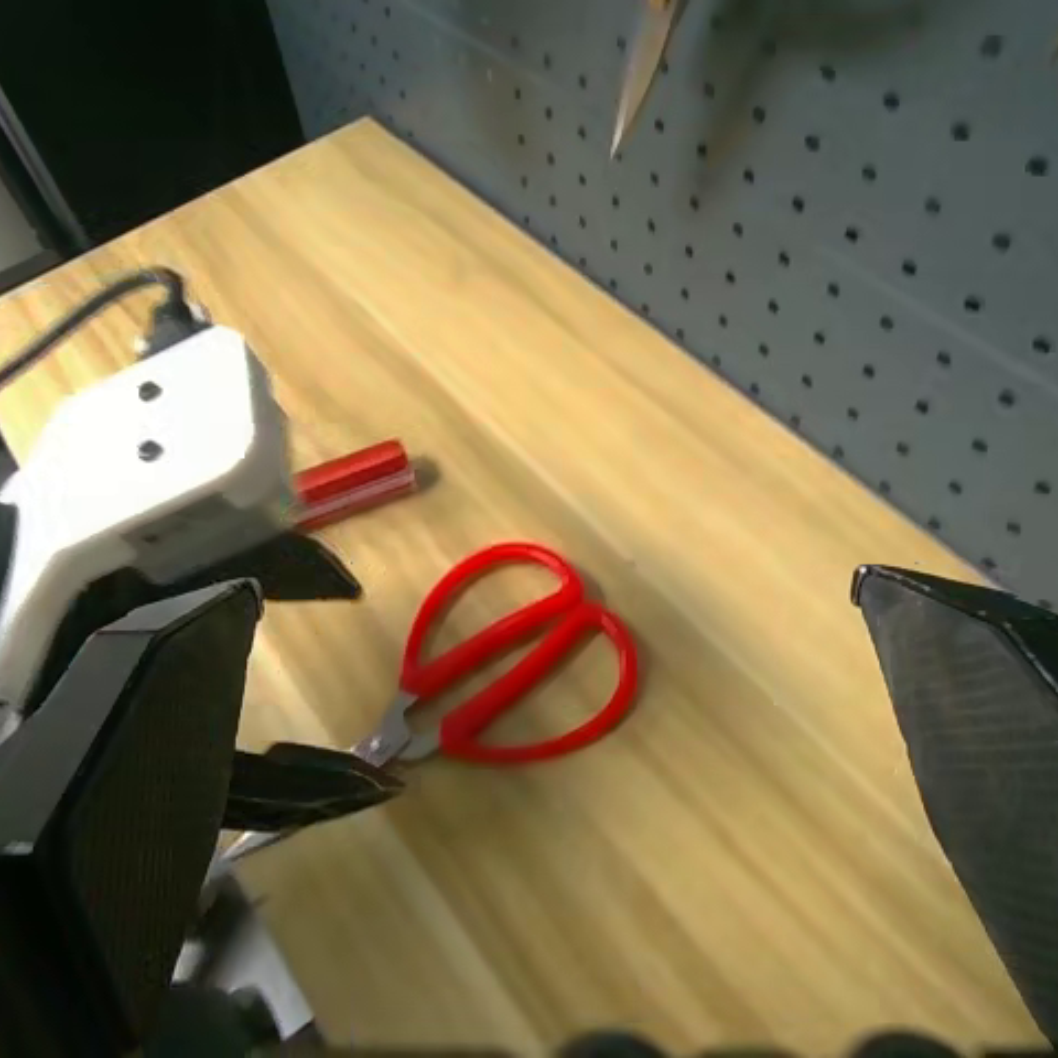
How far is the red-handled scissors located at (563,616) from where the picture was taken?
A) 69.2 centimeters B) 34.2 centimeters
B)
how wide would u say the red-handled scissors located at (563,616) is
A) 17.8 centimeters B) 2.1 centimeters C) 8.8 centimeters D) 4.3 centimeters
C)
